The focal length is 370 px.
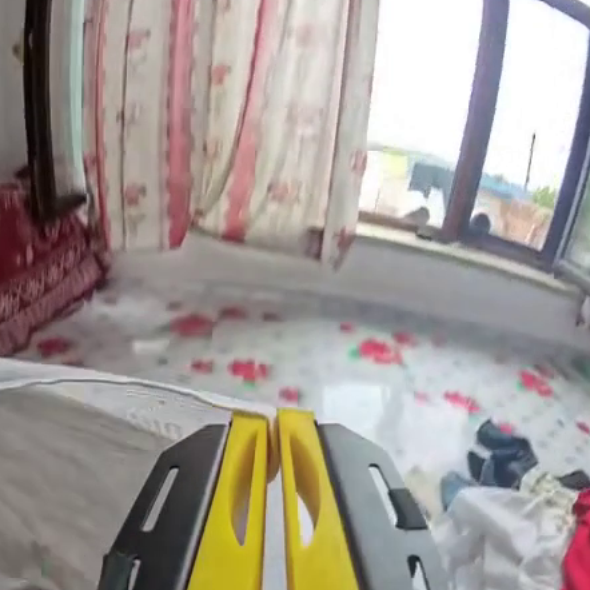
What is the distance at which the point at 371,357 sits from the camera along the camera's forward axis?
52.47 inches

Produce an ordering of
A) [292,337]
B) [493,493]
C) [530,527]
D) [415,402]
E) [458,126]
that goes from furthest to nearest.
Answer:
1. [458,126]
2. [292,337]
3. [415,402]
4. [493,493]
5. [530,527]

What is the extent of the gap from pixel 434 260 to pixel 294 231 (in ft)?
2.01

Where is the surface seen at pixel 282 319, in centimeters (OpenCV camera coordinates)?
(-4.9, 9.4, 147.4)

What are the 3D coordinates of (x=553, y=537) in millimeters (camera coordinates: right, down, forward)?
(449, 353, 450)

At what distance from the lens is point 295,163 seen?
1427mm

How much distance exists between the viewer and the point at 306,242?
4.985ft

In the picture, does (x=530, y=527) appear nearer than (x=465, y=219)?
Yes

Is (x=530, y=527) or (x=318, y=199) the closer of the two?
(x=530, y=527)

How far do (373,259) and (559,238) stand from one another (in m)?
1.07

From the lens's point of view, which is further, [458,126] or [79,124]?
[458,126]

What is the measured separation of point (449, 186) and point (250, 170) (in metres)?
0.95

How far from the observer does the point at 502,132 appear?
65.98 inches

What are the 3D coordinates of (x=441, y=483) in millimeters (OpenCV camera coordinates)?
(377, 439, 809)

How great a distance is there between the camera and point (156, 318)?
1.36 m

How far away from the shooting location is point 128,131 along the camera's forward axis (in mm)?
1307

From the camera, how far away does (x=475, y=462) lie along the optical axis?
877mm

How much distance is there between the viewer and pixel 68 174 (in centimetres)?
137.7

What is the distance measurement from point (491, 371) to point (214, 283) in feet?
4.01

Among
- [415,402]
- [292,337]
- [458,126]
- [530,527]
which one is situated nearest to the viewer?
[530,527]

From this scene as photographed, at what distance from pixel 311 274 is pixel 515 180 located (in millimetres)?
1158

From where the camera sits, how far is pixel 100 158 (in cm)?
133.3

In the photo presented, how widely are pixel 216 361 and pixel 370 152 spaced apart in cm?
120.6
